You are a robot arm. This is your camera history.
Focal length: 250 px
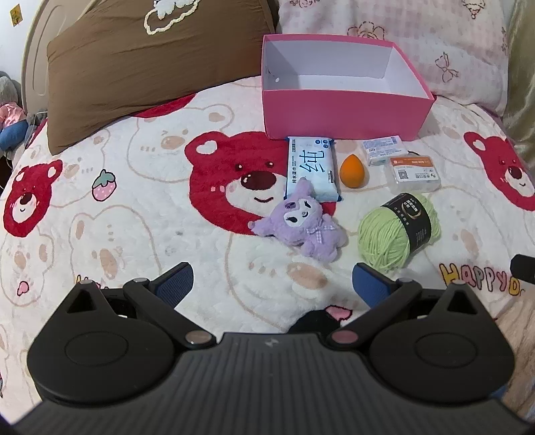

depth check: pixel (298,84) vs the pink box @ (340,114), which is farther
Pixel (298,84).
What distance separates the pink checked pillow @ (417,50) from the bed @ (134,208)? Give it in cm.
68.7 centimeters.
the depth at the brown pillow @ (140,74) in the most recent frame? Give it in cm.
42.2 centimeters.
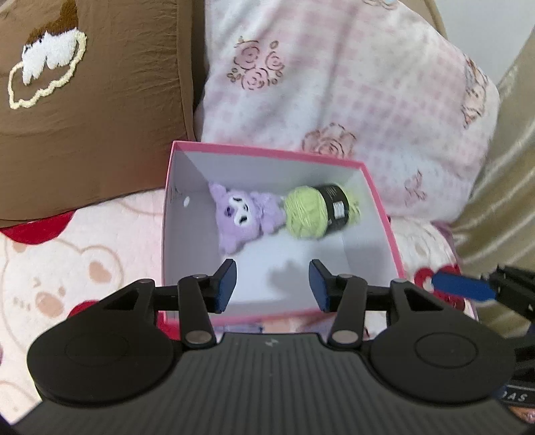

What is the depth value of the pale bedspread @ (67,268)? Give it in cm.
25.0 centimeters.
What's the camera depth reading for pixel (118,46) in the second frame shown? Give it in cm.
19.8 centimeters.
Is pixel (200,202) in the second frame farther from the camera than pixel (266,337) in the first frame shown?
Yes.
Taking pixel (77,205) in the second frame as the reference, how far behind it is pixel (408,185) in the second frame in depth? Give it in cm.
14.0 centimeters.
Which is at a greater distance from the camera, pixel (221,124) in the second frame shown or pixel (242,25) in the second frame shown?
Pixel (221,124) in the second frame shown.
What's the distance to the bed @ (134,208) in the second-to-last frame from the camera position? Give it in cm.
37.0 centimeters.
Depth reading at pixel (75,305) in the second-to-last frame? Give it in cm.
6.6 centimeters.
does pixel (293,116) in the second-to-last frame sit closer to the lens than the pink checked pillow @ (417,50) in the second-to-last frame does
Yes.
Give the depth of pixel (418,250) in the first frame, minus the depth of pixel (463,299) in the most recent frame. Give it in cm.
-10.1 centimeters.
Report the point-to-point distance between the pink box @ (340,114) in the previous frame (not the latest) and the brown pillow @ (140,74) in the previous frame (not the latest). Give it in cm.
41.1 centimeters.
